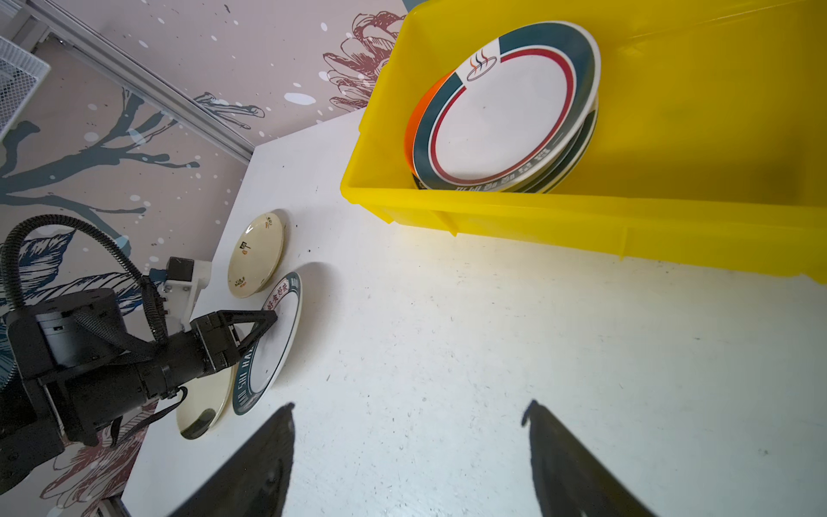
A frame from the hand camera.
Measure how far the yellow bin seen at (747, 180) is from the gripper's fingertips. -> around 29.4 cm
